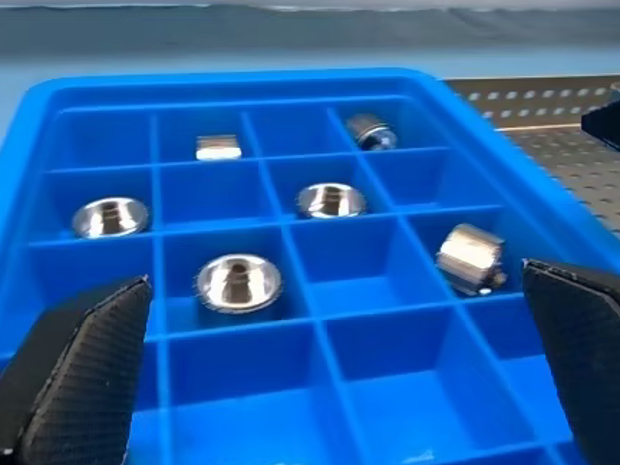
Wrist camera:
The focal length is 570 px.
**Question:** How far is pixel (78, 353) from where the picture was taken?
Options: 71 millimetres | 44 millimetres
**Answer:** 71 millimetres

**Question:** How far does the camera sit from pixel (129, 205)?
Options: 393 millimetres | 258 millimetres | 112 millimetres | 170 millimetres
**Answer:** 258 millimetres

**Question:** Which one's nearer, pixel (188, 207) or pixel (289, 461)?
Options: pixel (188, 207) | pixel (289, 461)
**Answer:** pixel (289, 461)

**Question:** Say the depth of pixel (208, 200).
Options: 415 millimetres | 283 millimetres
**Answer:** 283 millimetres

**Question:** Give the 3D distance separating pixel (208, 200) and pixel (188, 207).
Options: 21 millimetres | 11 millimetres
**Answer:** 11 millimetres

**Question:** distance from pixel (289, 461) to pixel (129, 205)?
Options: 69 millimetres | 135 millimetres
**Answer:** 135 millimetres

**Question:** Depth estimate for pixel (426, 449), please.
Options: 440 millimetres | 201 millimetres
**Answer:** 201 millimetres

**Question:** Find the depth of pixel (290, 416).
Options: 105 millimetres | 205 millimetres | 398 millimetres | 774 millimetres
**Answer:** 205 millimetres

